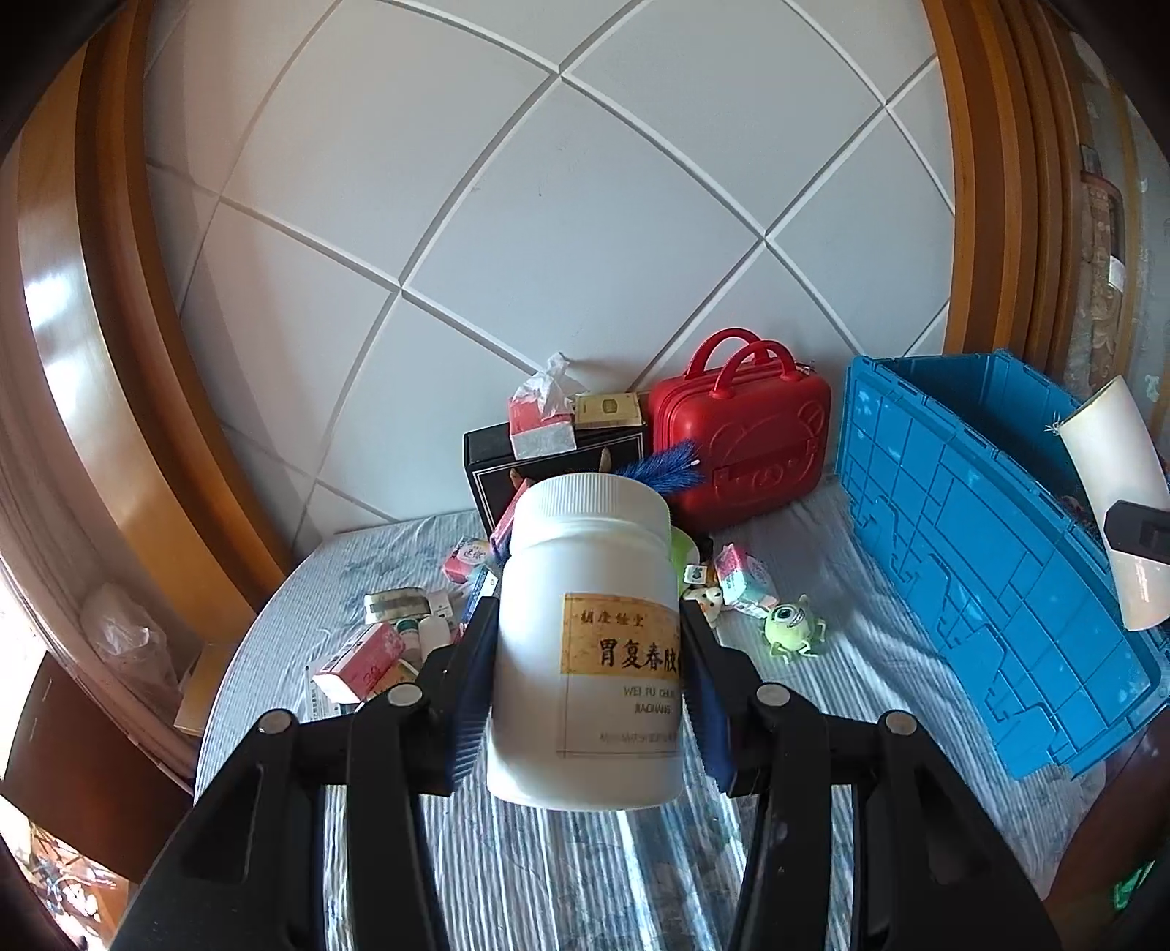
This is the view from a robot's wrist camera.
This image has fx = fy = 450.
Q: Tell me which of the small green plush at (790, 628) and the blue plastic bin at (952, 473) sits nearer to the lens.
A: The blue plastic bin
